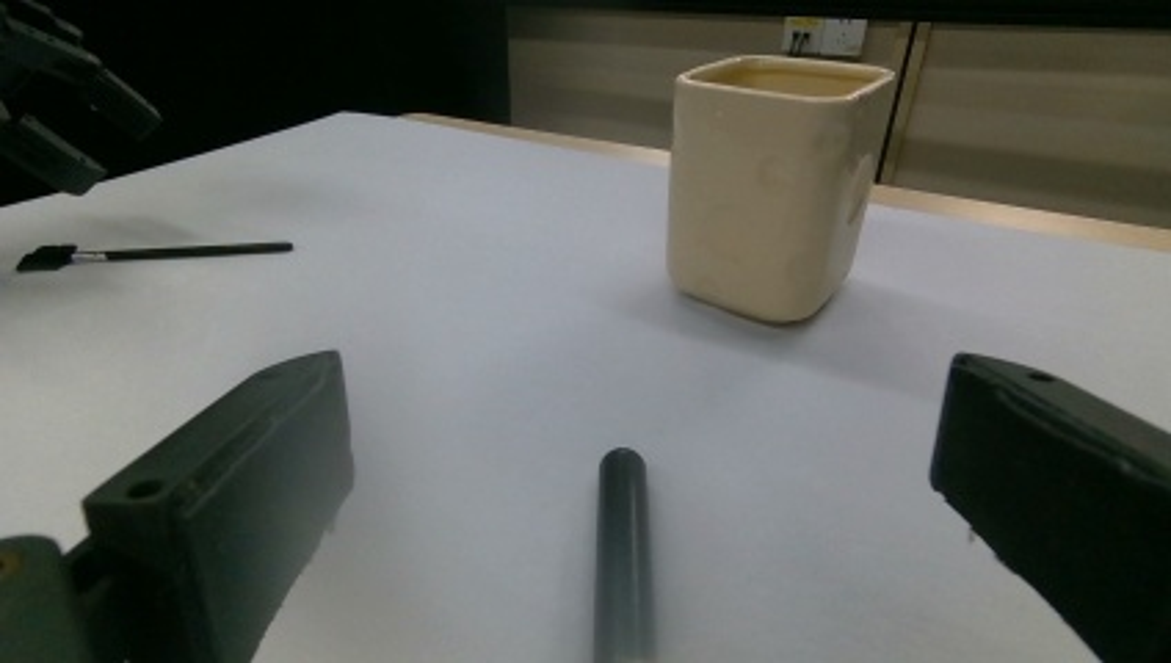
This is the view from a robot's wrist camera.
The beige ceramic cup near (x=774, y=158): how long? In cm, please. Approximately 13.3 centimeters.
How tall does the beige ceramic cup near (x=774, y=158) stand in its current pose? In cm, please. Approximately 10.8 centimeters.
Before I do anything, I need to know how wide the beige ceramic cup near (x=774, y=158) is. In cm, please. Approximately 8.9 centimeters.
